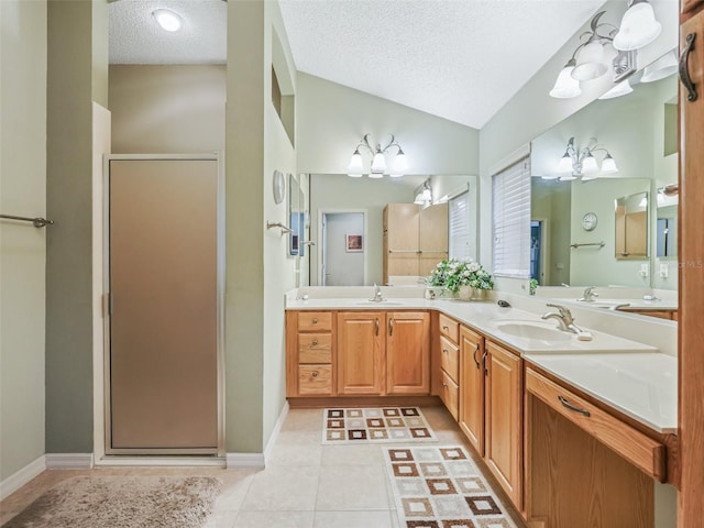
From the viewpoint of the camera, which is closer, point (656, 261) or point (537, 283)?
point (656, 261)

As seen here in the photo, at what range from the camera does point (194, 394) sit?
6.90ft

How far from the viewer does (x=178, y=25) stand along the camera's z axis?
247cm

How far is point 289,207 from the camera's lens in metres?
2.90

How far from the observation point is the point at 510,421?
5.13ft

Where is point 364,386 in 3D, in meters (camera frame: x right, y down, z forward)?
(0.10, 0.99, 2.81)

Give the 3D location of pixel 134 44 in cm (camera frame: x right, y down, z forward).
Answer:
(-168, -170, 271)

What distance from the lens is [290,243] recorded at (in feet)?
9.80

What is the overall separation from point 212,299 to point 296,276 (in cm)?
121

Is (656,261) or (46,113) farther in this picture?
(46,113)

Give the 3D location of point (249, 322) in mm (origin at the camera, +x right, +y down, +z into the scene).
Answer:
(-596, 341, 2021)

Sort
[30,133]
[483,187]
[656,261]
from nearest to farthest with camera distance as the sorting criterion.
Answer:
[656,261]
[30,133]
[483,187]

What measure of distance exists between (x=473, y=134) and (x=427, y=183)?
2.14ft

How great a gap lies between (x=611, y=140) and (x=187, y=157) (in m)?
2.30

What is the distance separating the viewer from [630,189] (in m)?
1.60

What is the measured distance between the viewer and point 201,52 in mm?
2818

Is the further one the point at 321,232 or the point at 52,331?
the point at 321,232

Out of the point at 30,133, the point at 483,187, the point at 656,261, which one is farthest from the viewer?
the point at 483,187

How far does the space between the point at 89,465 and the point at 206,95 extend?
2.78 m

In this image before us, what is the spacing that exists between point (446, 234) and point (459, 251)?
20 cm

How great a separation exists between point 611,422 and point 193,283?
80.6 inches

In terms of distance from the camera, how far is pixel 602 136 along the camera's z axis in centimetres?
180

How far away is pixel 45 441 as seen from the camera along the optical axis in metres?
1.99
